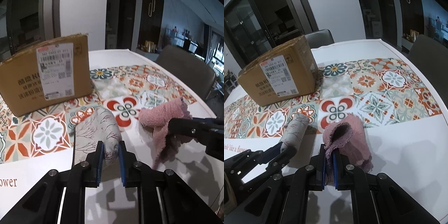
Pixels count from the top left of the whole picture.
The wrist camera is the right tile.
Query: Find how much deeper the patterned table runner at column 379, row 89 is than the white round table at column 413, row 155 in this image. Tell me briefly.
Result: Just about 109 mm.
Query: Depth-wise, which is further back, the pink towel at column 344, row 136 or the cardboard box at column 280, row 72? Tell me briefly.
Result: It would be the cardboard box.
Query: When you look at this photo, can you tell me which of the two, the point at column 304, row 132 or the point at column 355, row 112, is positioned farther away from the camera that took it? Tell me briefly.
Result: The point at column 355, row 112, by depth.
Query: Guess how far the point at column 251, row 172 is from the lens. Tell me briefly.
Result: Estimated at 179 mm.
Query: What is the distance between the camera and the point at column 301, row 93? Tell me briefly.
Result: It's roughly 289 mm from the lens.
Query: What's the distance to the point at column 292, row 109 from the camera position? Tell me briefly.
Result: Depth: 276 mm.
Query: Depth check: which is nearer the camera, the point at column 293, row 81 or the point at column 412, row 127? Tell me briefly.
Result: The point at column 412, row 127.
